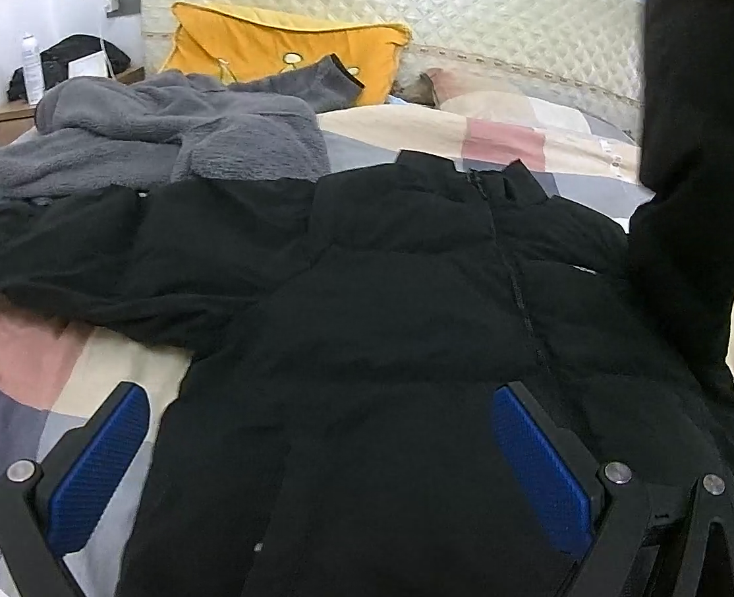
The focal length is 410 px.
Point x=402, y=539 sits 7.3 in from the camera.
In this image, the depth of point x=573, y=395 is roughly 10.8 in.
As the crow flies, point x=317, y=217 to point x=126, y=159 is 12.5 in.
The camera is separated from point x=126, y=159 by 18.9 in.
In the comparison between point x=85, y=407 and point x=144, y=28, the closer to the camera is point x=85, y=407.
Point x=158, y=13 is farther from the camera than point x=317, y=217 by 17.4 in.
